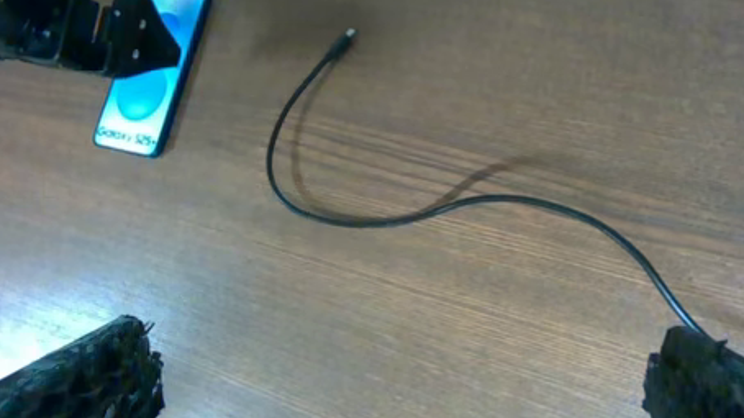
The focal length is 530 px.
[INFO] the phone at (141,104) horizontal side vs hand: Left.
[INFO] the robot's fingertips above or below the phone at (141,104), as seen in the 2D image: Below.
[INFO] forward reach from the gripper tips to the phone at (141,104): 369 millimeters.
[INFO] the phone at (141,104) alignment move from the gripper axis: Left: 237 millimeters, then down: 82 millimeters.
